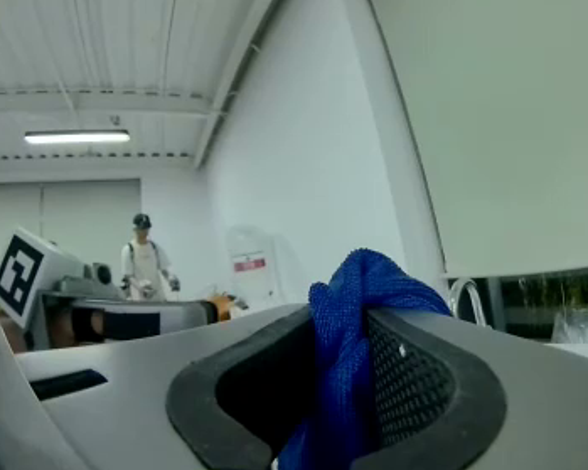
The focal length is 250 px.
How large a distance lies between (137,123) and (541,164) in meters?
3.927

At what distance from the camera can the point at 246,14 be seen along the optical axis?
147.5 cm

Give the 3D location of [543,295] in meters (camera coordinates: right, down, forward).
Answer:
(1.099, 0.343, 0.845)

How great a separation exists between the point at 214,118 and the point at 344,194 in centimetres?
237.8

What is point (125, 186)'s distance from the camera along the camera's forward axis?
13.015 feet

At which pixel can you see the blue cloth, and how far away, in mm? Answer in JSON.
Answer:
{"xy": [344, 324], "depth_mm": 98}

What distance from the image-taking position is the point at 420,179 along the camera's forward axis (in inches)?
34.40

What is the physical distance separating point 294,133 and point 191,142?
3076 mm

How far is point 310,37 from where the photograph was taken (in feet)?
3.552

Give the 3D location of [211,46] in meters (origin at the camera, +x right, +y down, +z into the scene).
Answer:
(-0.777, -1.572, 1.793)

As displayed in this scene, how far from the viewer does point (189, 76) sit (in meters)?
2.193

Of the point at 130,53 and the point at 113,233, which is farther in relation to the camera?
the point at 113,233

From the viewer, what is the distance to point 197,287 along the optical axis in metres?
4.157

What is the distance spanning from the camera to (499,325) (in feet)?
3.366

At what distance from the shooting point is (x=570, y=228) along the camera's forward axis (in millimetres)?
449

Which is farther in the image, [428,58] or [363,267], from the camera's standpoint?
[428,58]

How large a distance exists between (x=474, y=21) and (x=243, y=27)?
158.2 cm

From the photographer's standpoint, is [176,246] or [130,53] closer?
[130,53]
